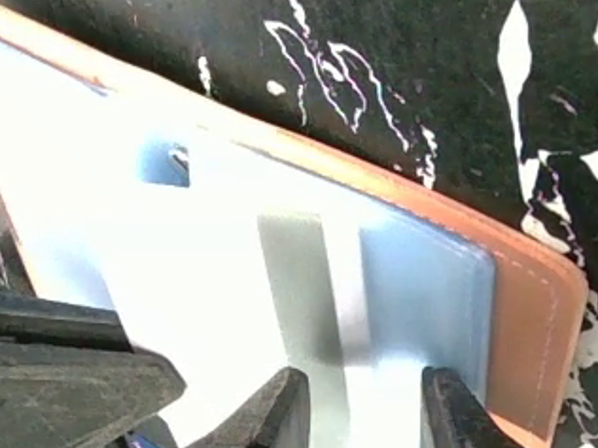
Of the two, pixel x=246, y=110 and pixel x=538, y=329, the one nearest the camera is pixel x=538, y=329.
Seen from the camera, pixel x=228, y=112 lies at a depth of 14.6 centimetres.
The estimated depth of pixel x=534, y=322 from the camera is 12.2 centimetres.
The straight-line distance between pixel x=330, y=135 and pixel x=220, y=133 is 2.3 centimetres.
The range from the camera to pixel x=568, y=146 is 10.2 centimetres.
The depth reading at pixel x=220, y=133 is 14.9 centimetres.
